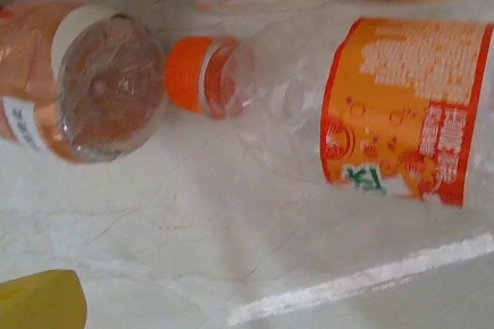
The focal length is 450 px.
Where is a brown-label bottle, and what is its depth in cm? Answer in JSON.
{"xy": [55, 87], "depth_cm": 13.9}
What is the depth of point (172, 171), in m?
0.206
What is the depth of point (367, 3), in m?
0.164
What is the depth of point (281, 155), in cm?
14.3
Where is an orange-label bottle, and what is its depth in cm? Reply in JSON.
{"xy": [405, 116], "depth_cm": 11.6}
